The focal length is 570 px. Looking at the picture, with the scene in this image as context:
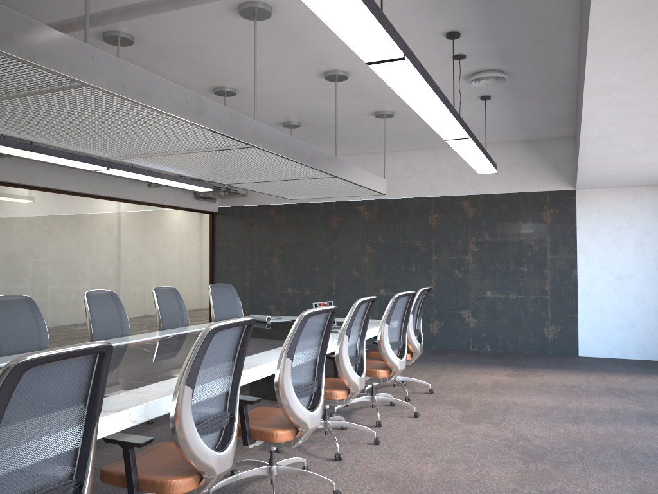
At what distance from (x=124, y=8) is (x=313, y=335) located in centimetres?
258

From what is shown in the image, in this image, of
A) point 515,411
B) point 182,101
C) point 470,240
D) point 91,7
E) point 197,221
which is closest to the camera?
point 182,101

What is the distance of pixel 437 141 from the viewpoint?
29.8 feet

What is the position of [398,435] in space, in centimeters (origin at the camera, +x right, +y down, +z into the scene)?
(57, 155, 469)

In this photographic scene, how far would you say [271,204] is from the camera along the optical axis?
10.8 metres

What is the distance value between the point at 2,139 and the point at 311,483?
13.1 ft

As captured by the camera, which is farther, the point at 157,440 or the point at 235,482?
the point at 157,440

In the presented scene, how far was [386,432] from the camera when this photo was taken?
188 inches

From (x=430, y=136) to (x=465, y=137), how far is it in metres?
4.08

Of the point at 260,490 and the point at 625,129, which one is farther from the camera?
the point at 625,129

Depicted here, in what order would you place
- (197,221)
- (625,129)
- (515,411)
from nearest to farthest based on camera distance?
(625,129) → (515,411) → (197,221)

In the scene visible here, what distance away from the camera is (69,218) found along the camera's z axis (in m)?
8.08

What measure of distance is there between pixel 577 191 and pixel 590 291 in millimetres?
1526

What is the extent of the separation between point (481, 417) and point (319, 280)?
5446 millimetres

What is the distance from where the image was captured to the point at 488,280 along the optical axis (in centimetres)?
921

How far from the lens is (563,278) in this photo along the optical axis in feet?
28.8

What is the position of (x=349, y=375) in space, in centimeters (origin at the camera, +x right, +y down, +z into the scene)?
(16, 95, 424)

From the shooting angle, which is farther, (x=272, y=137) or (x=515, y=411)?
(x=515, y=411)

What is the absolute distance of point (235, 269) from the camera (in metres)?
11.1

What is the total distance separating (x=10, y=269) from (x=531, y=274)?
741 centimetres

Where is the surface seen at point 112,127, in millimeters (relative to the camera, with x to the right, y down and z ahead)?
(-1431, -789, 3770)

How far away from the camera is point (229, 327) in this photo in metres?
2.54

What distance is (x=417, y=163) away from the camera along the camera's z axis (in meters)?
9.71
